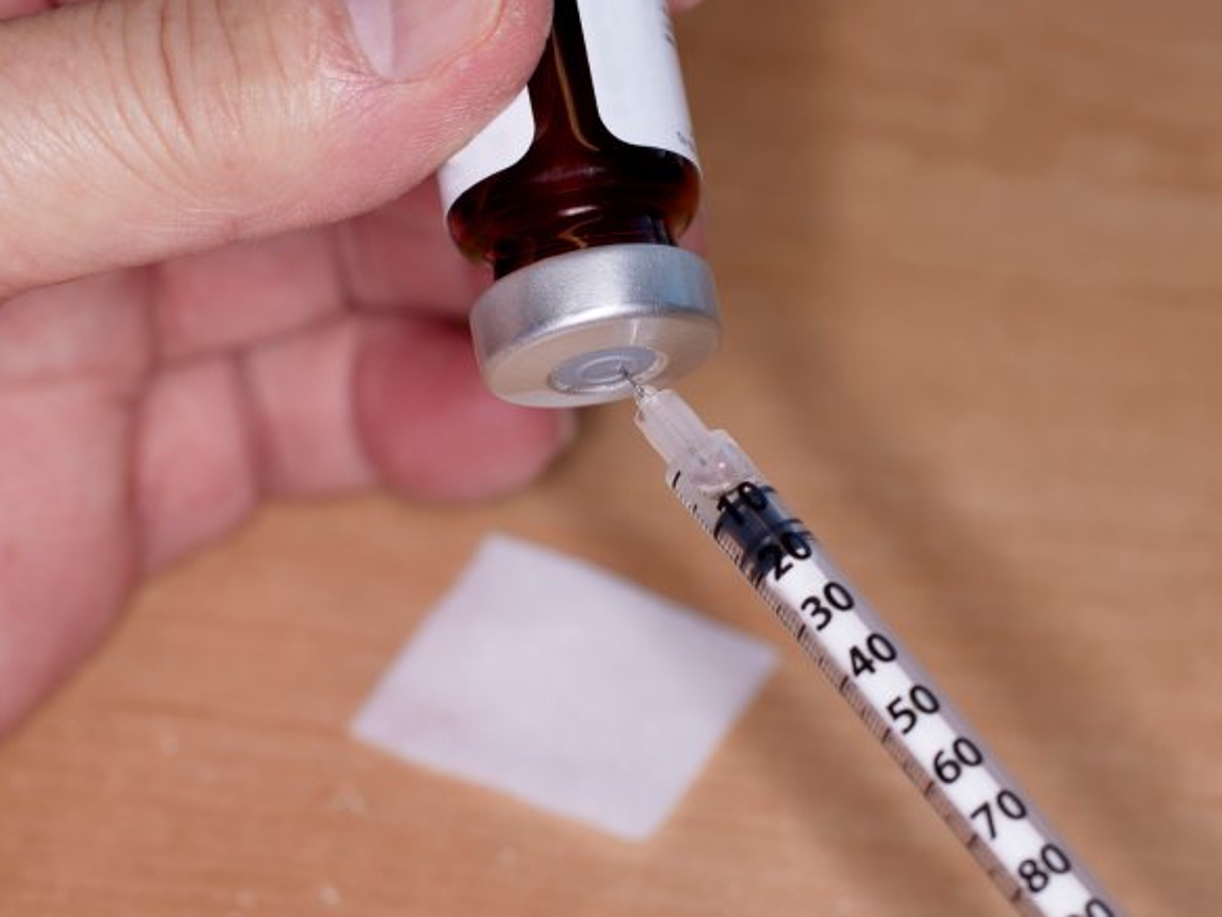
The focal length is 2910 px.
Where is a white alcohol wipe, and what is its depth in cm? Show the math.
Location: (566, 687)
Edge pixels: (386, 675), (745, 704)
Apparent size = sqrt((745 - 386)^2 + (704 - 675)^2) = 360 px
Actual size: about 3.5 cm
Depth = focal length * actual size / apparent size = 2910 * 3.5 / 360 = 28.3 cm
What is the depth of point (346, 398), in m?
0.305
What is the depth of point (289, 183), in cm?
23.8
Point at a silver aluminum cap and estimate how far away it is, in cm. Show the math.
Location: (595, 325)
Edge pixels: (476, 350), (714, 300)
Apparent size = sqrt((714 - 476)^2 + (350 - 300)^2) = 243 px
Actual size: about 2.0 cm
Depth = focal length * actual size / apparent size = 2910 * 2.0 / 243 = 24.0 cm
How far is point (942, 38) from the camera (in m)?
0.354
